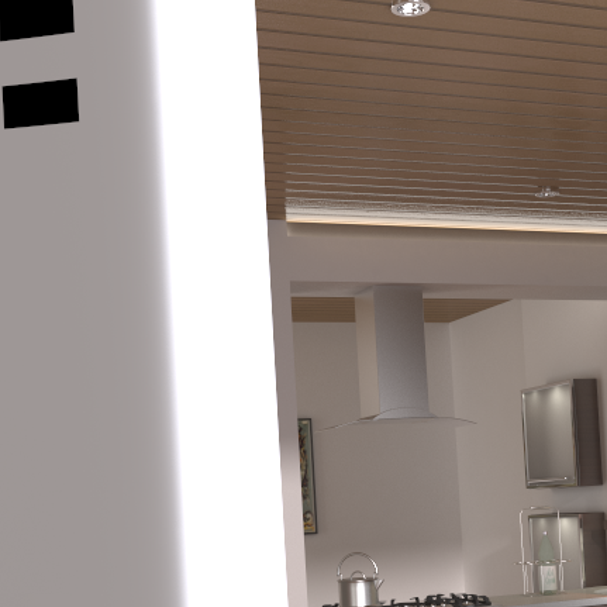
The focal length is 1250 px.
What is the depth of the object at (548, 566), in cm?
635.8
